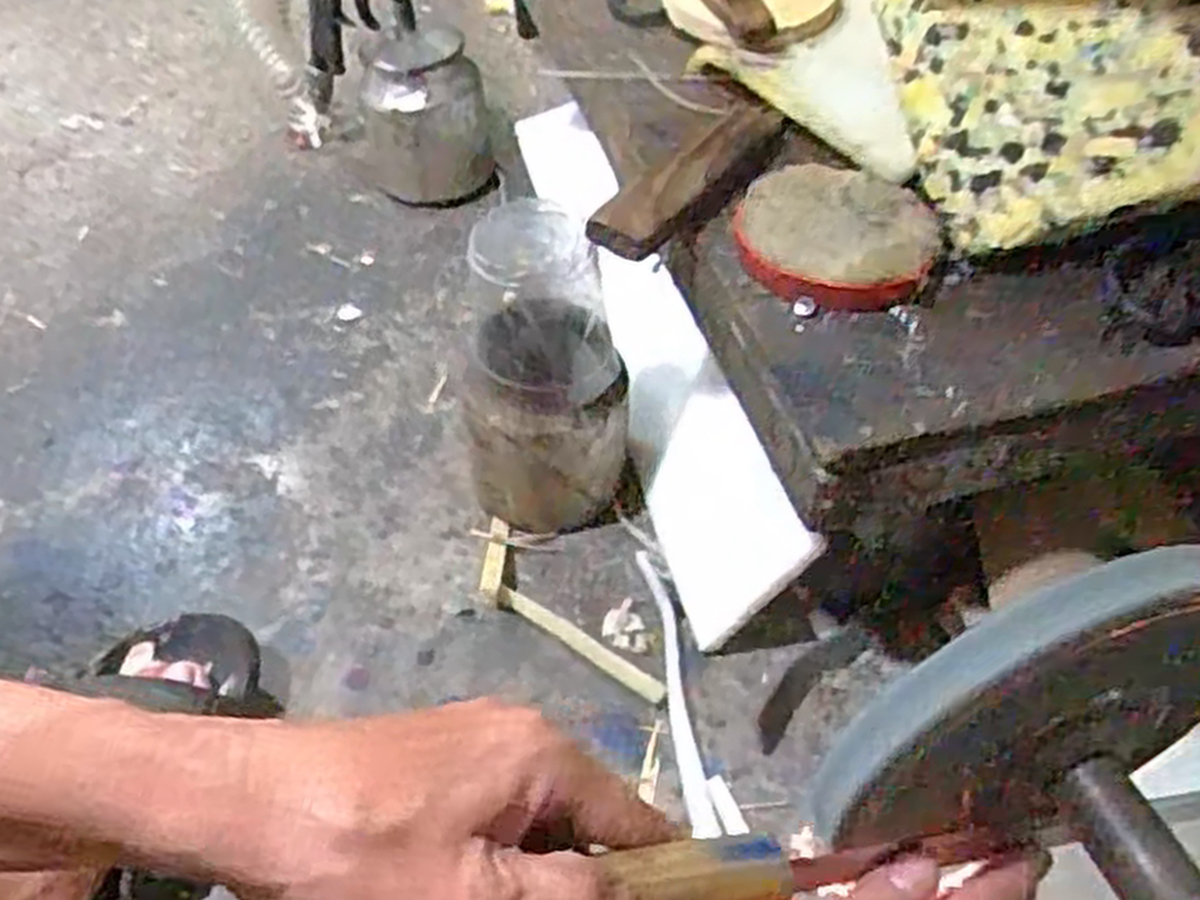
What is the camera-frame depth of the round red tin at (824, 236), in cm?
53.8
